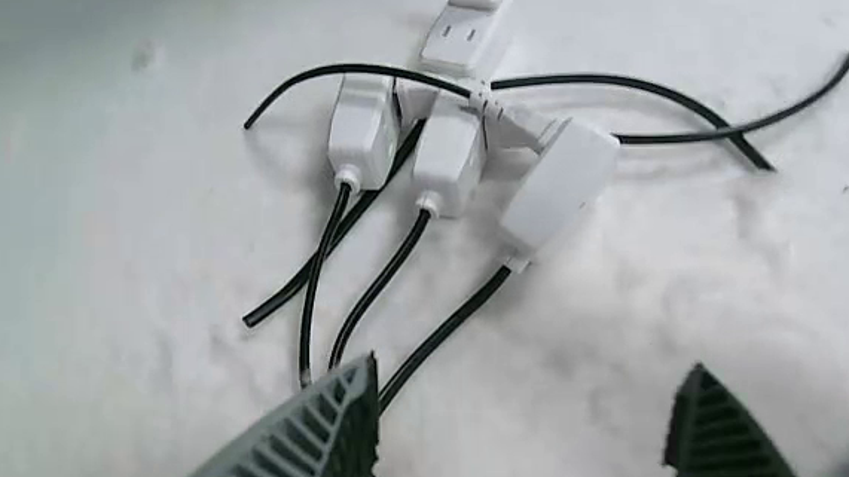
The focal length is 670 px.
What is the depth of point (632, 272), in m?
0.236
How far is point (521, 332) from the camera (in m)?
0.232
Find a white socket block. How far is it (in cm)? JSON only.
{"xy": [363, 130], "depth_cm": 25.5}
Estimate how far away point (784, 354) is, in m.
0.210
